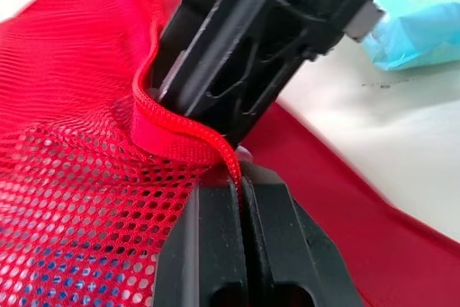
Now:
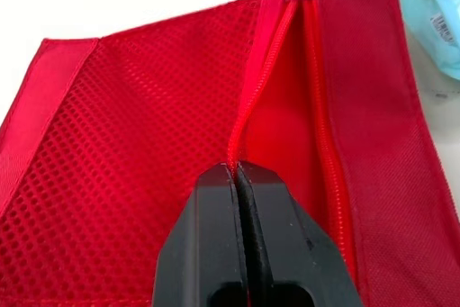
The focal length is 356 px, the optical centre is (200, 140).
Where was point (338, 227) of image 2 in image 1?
hidden
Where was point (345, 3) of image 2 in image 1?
hidden
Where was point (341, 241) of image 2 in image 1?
hidden
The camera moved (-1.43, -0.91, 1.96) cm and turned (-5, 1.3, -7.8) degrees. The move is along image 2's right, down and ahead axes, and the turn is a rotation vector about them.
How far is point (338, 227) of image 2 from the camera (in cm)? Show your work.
Same point in image 1: hidden, so can't triangulate
Depth: about 9.9 cm
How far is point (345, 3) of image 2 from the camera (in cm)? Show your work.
Same point in image 1: hidden, so can't triangulate
Depth: about 13.2 cm
